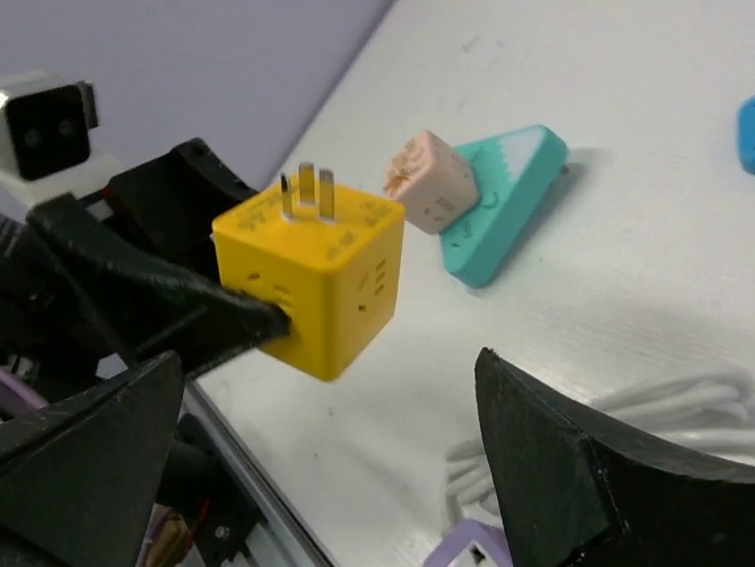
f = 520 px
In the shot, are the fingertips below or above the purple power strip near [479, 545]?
above

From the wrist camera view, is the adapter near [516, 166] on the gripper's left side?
no

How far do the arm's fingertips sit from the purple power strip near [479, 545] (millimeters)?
210 millimeters

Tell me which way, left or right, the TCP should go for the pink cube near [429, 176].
right

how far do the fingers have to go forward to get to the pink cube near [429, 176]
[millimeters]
250 millimeters

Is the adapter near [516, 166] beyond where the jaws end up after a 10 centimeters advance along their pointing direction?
yes

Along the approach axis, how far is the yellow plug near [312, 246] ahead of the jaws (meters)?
0.057 meters

